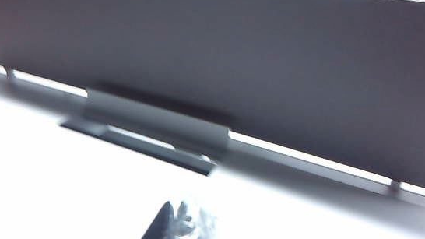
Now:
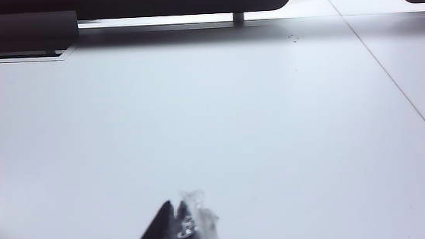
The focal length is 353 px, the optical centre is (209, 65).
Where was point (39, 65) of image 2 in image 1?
[189, 180]
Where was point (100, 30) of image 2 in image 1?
[244, 145]
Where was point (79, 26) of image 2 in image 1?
[225, 130]
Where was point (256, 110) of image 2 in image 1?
out of view
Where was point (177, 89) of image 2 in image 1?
out of view
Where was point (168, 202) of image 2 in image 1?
out of view
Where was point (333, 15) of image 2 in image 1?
out of view
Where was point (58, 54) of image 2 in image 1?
[206, 171]
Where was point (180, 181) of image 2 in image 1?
out of view
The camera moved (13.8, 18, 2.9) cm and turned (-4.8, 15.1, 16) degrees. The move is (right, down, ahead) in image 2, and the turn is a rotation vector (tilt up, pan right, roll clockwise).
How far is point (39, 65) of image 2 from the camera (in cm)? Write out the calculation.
In image 1: (189, 180)
Lens distortion: small
With the camera's turn undone = (189, 180) rotated by (4.8, -15.1, -16) degrees = (125, 166)
Shift in y = 166 - 65 = 101 px
Pixels from centre = 166 - 65 = 101 px
Depth = (focal length * move down - pixels from centre * move ahead) / shift = (353 * 18 - 101 * 2.9) / 101 = (6354 - 292.9) / 101 = 6061.1 / 101 = 60.0 cm
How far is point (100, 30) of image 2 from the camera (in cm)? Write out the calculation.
In image 1: (244, 145)
Lens distortion: small
With the camera's turn undone = (244, 145) rotated by (4.8, -15.1, -16) degrees = (168, 115)
Shift in y = 115 - 30 = 85 px
Pixels from centre = 115 - 65 = 50 px
Depth = (focal length * move down - pixels from centre * move ahead) / shift = (353 * 18 - 50 * 2.9) / 85 = (6354 - 145) / 85 = 6209 / 85 = 73.0 cm
